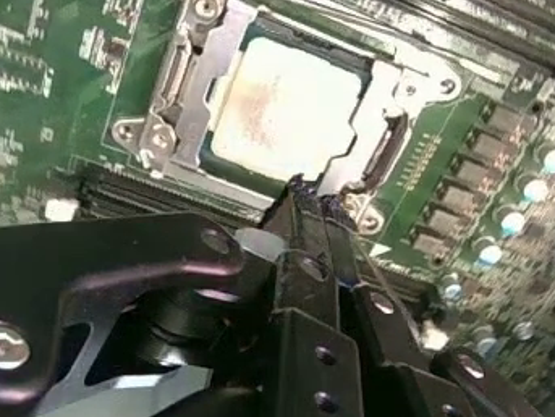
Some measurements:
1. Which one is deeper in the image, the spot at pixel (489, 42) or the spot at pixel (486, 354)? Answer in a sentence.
The spot at pixel (486, 354) is the farther one.
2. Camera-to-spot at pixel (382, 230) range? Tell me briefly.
Maybe 9 in.
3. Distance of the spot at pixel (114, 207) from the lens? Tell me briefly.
Around 9 in.
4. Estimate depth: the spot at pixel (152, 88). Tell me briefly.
Estimated at 8 in.
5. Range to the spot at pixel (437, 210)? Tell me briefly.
9 in from the camera.
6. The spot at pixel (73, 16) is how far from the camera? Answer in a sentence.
The camera is 8 in from the spot at pixel (73, 16).
